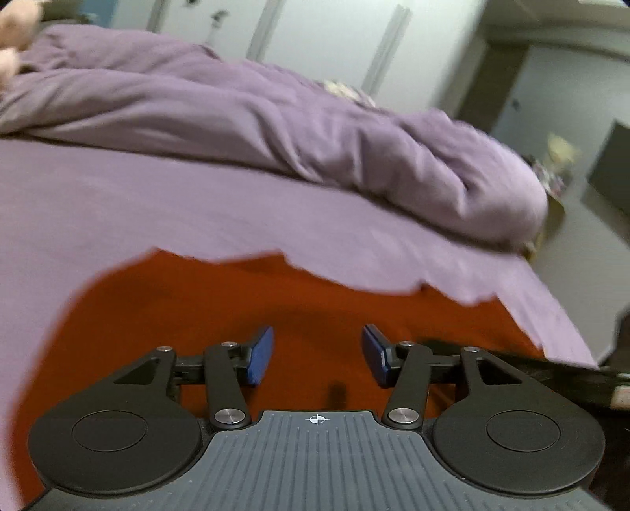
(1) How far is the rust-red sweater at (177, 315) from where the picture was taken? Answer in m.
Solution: approximately 0.186m
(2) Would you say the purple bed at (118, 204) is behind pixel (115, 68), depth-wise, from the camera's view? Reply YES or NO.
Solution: NO
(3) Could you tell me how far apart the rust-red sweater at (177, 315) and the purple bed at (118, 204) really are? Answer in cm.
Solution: approximately 18.7cm
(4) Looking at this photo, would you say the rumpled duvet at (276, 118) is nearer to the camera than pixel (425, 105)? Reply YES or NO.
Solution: YES
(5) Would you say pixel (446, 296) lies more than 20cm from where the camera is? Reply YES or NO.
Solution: YES
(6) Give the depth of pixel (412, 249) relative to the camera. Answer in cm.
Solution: approximately 41.6cm
